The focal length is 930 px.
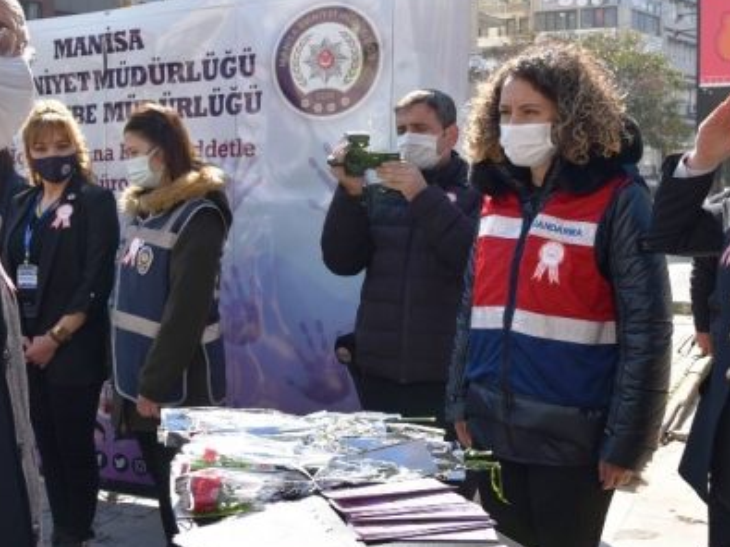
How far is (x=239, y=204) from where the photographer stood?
15.1 ft

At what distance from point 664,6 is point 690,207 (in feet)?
198

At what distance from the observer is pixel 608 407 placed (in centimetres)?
259

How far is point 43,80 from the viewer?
209 inches

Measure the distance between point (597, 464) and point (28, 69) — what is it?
1.79 m

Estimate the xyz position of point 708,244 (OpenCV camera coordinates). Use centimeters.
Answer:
(96, -8, 261)

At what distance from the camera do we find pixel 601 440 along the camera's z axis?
2.57 metres

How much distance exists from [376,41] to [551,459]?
2.15 meters

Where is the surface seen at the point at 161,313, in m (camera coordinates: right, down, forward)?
(-0.82, 0.16, 3.73)

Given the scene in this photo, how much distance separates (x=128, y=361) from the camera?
12.5 feet

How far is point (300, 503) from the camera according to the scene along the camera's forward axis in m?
1.88

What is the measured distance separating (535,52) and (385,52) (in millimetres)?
1318

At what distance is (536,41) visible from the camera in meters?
3.01

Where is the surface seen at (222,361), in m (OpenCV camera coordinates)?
(-0.61, 0.37, 3.96)

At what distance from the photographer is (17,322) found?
1.84m

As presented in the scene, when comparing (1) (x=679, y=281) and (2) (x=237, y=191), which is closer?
(2) (x=237, y=191)

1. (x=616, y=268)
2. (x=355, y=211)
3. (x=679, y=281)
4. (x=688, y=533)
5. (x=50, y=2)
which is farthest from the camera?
(x=50, y=2)

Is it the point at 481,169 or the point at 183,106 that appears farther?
the point at 183,106

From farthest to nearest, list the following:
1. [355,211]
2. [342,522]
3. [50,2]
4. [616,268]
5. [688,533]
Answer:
[50,2], [688,533], [355,211], [616,268], [342,522]

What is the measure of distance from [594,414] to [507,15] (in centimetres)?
5727

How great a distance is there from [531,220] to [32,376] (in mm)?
2374

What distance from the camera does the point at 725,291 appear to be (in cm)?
236

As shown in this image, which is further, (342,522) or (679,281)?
(679,281)
